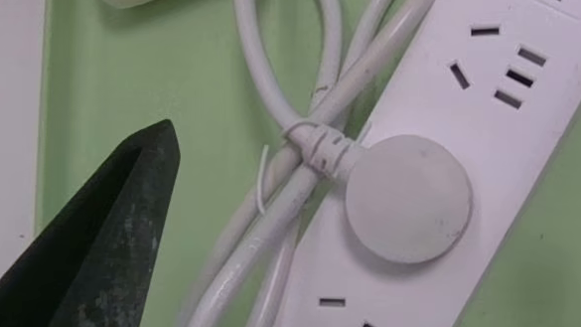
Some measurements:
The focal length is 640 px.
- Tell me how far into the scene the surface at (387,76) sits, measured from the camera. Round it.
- 21 centimetres
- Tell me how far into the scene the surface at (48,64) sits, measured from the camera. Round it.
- 24 centimetres
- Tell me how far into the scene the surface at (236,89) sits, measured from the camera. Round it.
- 23 centimetres
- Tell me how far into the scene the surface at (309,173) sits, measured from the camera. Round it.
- 17 centimetres
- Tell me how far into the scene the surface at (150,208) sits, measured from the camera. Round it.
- 11 centimetres
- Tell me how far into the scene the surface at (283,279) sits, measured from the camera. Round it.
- 18 centimetres
